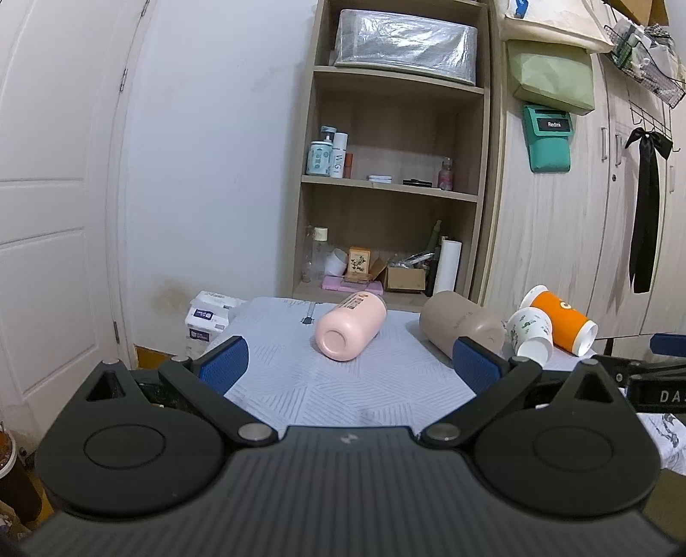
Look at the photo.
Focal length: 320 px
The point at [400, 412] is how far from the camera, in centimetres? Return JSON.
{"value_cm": 27.4}
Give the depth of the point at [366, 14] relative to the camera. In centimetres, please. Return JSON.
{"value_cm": 65.5}
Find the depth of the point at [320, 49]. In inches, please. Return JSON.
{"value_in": 28.0}
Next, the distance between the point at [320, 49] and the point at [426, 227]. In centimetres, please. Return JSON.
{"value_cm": 66.6}
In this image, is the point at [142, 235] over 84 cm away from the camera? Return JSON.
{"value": true}
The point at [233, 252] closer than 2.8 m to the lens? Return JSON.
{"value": true}
